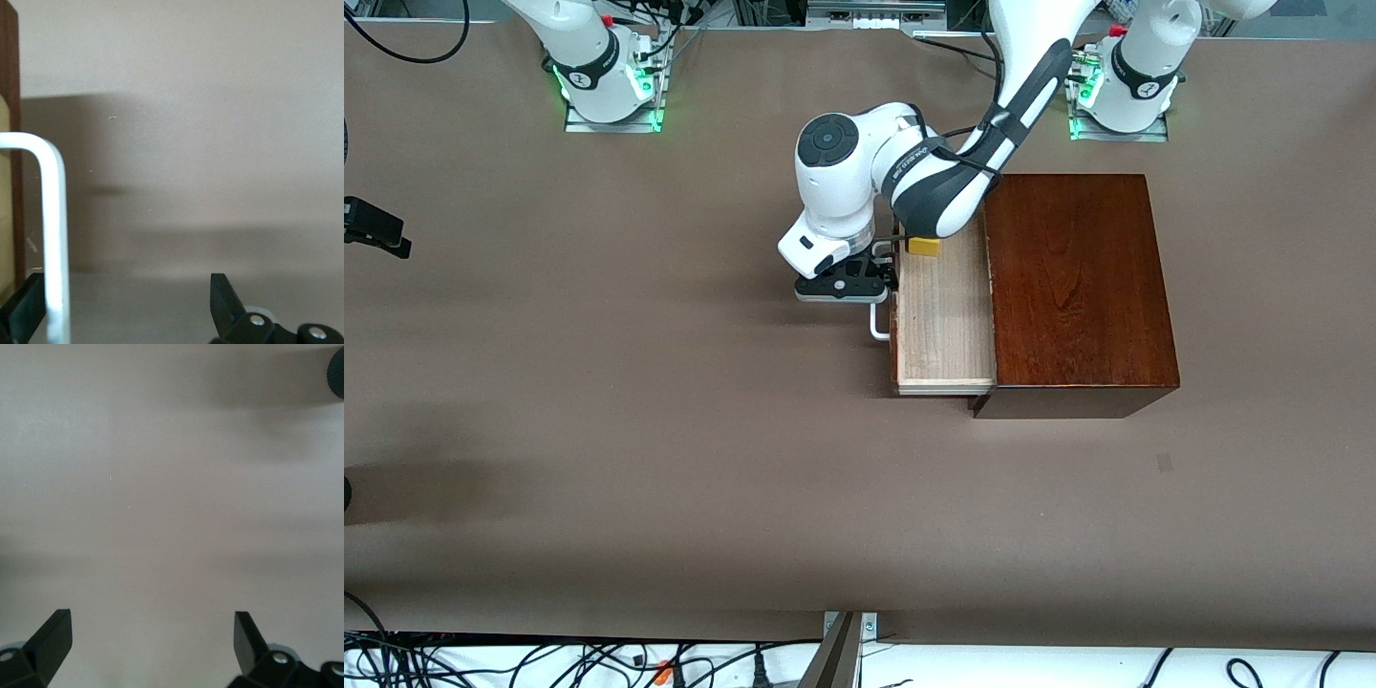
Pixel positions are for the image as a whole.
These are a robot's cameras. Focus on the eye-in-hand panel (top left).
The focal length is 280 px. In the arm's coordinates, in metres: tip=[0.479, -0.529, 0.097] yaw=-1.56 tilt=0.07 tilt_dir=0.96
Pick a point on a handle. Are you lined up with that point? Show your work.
Handle: at (55, 236)
Going straight down, the gripper lands at: (143, 234)
Error right in the picture: about -0.029 m
Error up in the picture: about 0.035 m
Picture right, in the arm's axes = (cos(yaw), sin(yaw)) = (cos(-1.56), sin(-1.56)) = (0.011, -1.000)
Picture up, in the arm's axes = (-sin(yaw), cos(yaw)) = (1.000, 0.011)
Move = error right * picture right + error up * picture up = -0.029 * (0.011, -1.000) + 0.035 * (1.000, 0.011) = (0.035, 0.029) m
New position = tip + move = (0.479, -0.529) + (0.035, 0.029) = (0.514, -0.500) m
Distance to move = sqrt(0.035^2 + 0.029^2) = 0.045 m
Lined up (within 0.02 m)? 0.045 >= 0.02, so no
